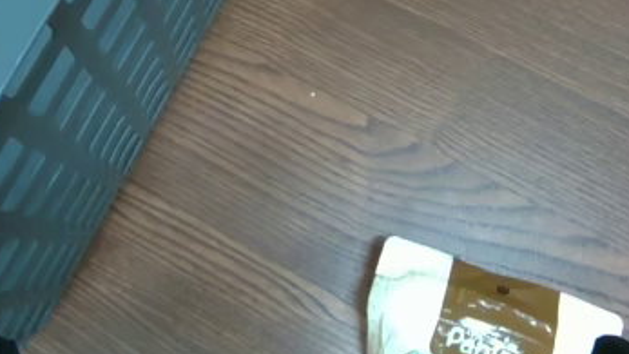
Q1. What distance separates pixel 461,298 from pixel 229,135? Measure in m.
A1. 0.190 m.

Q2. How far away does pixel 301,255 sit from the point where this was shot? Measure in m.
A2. 0.406 m.

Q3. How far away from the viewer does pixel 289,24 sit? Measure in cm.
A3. 43.4 cm.

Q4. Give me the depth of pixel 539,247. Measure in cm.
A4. 41.4 cm.

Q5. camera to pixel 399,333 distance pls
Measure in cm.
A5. 37.4 cm.

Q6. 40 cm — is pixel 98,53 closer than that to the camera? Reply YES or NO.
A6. YES.

